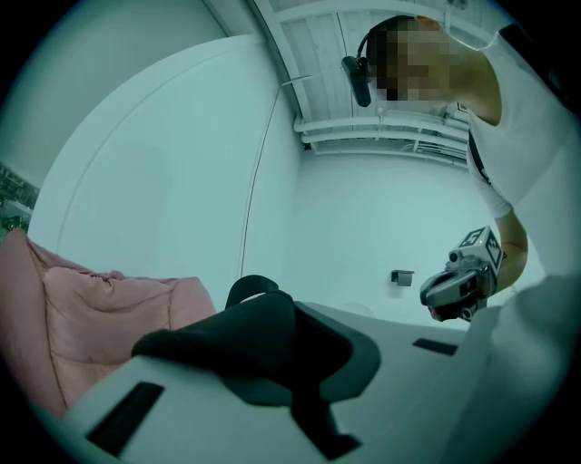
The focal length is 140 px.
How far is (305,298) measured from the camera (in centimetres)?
120.1

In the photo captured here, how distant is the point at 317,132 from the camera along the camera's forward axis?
4.692ft

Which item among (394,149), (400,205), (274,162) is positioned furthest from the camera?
(394,149)

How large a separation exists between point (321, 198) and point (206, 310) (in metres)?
1.407

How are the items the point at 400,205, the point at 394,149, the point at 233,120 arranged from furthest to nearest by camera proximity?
the point at 394,149 > the point at 400,205 > the point at 233,120

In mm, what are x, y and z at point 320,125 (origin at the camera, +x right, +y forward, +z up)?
(343, 1245, 1179)

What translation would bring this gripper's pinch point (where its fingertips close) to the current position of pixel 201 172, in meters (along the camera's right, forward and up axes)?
(-0.367, 0.377, 0.307)

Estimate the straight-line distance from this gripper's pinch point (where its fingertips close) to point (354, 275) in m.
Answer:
1.225

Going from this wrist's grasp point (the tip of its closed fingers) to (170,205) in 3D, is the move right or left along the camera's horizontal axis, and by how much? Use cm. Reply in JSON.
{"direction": "left", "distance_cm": 41.8}

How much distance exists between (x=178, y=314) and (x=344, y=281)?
1196 millimetres

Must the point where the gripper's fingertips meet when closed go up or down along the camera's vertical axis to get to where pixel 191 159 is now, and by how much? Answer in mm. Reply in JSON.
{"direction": "up", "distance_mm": 346}

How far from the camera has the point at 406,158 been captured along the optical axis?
1.294m

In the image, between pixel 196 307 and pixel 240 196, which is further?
pixel 240 196

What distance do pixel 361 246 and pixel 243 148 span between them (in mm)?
1228

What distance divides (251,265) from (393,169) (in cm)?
182.5

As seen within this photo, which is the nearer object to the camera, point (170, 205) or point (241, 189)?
point (170, 205)

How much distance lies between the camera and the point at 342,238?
126.5 cm

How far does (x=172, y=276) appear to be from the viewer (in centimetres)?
39.5

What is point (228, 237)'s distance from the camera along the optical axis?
657 millimetres

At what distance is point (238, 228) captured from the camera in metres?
0.721

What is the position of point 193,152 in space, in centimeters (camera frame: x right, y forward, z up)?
(-37.7, 43.5, 32.3)

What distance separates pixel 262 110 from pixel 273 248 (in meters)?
1.101

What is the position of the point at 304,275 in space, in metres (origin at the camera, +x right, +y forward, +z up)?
(0.153, 1.268, -0.407)

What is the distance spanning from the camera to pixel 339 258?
121.8 centimetres

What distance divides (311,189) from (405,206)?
3.406ft

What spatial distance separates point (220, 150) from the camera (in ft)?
1.819
